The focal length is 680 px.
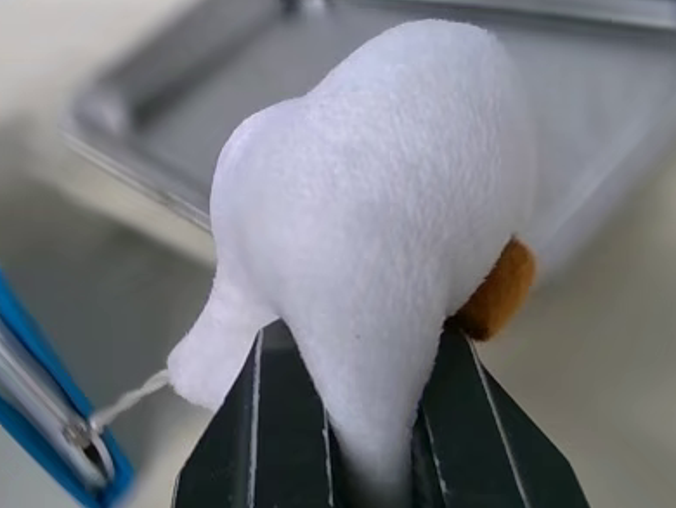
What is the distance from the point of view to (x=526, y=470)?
0.202 feet

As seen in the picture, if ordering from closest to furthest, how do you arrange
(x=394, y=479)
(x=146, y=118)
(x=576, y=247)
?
(x=394, y=479), (x=576, y=247), (x=146, y=118)

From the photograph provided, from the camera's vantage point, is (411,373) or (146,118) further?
(146,118)

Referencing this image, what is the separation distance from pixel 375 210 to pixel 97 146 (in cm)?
29.2

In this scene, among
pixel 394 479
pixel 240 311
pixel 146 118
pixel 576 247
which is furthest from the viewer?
pixel 146 118

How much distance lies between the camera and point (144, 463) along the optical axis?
0.680 feet

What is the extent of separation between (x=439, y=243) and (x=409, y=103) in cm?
1.7

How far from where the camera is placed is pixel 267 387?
68 mm

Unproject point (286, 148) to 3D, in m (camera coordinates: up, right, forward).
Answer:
(0.012, -0.006, 0.078)

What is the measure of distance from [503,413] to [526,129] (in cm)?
3.7

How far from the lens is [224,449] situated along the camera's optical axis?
6.2 cm

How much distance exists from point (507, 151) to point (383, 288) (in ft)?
0.082

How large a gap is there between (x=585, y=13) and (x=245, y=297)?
256mm

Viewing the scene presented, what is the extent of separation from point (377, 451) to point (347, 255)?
1.9cm

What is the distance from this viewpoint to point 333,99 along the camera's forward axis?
81mm

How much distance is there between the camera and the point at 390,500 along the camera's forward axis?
64 millimetres

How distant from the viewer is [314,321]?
6.9 cm

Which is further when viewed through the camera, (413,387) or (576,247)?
(576,247)

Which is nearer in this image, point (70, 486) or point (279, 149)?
point (279, 149)

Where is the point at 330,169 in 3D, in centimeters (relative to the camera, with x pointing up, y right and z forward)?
(0.9, -0.1, 7.3)

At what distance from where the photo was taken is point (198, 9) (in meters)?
0.394

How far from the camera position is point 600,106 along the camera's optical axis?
0.828 feet

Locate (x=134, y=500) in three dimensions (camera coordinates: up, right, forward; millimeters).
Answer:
(-75, -62, 200)
